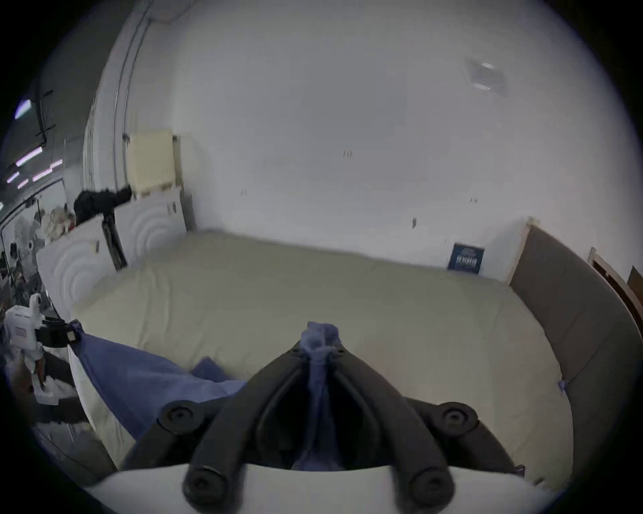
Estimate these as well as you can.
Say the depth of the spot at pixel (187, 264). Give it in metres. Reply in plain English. The distance between the lens and the spot at pixel (187, 264) is 0.772 m.
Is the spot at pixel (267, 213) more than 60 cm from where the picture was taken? Yes.
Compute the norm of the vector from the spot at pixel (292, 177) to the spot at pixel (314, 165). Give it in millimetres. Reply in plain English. The straight-line distance between the spot at pixel (292, 177) and the spot at pixel (314, 165) is 136 mm.
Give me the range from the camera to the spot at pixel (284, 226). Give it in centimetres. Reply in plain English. The distance between the lens and the spot at pixel (284, 226) is 106.6 cm.
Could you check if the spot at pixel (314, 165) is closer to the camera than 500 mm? No.
